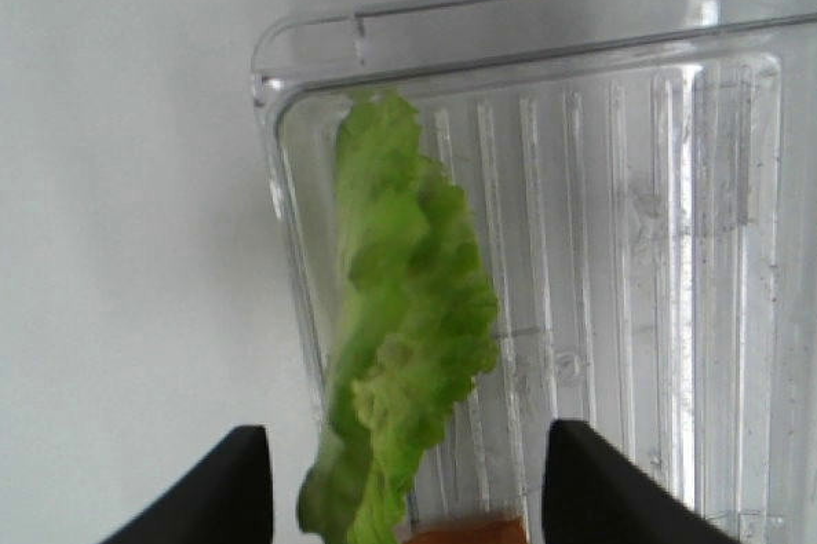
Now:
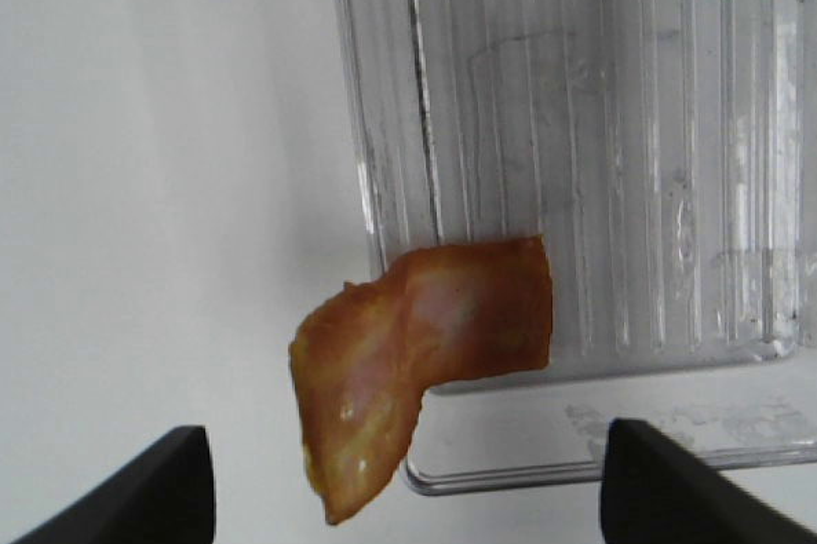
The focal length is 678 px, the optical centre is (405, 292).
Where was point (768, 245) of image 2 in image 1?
[736, 508]
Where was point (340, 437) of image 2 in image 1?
out of view
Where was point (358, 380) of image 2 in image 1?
out of view
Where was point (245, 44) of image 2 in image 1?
[206, 355]
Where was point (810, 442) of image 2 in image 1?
out of view
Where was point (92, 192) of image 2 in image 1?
[42, 504]
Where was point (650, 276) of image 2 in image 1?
hidden
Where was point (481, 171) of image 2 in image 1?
[458, 459]
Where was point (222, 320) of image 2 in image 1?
out of view
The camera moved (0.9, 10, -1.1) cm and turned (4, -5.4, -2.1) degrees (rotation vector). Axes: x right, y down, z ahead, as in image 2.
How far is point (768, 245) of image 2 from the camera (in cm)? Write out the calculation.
Same point in image 1: (736, 508)
Lens distortion: small
Corrected for the turn = (736, 508) rotated by (-4, 5.4, 2.1) degrees = (820, 589)
Parallax in y = 589 − 245 = 344 px
Pixels from centre = 589 − 292 = 297 px
Depth = (focal length × move down − pixels from centre × move ahead) ÷ parallax = (678 × 10 − 297 × (-1.1)) ÷ 344 = (6780 − (-326.7)) ÷ 344 = 7106.7 ÷ 344 = 20.7 cm
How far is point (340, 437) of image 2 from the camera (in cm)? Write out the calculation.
Same point in image 1: out of view, so can't triangulate
Depth ≈ 13.3 cm
